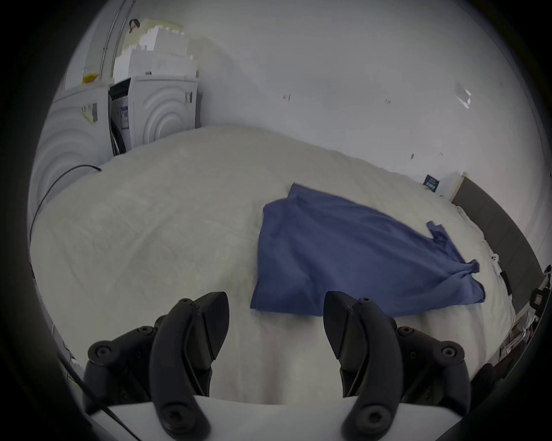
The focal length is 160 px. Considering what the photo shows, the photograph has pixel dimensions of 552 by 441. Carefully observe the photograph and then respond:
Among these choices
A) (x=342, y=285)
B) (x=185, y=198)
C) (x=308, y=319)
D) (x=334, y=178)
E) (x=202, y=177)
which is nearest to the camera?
(x=308, y=319)

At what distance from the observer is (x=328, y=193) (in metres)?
0.373

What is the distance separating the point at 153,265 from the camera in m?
0.162

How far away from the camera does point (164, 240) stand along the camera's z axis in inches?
7.63

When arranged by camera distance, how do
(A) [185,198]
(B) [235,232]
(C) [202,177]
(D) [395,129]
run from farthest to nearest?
(D) [395,129] > (C) [202,177] > (A) [185,198] > (B) [235,232]

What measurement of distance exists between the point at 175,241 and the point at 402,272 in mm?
357

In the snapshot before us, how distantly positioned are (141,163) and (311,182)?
49.2 centimetres

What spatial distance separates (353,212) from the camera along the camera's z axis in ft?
1.056

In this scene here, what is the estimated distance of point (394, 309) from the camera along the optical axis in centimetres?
16.6

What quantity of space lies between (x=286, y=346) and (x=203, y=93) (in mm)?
1420

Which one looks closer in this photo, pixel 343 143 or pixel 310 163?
pixel 310 163

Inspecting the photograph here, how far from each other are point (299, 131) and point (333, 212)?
88.8 centimetres

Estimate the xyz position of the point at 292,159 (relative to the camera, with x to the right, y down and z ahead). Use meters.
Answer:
(0.055, -0.212, 0.531)

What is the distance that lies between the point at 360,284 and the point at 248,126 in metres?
1.148

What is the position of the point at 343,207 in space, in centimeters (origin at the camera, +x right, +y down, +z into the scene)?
(14.3, -3.0, 33.2)

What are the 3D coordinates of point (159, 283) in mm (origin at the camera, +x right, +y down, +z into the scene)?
(-135, 72, 148)

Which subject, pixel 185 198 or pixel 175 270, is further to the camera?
pixel 185 198

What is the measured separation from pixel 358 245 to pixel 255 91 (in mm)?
1122

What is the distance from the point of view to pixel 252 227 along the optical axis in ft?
0.810

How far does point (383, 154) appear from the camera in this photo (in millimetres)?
932

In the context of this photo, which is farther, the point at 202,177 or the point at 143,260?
the point at 202,177

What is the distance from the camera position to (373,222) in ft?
1.017

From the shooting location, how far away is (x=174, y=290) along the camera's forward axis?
0.485 ft
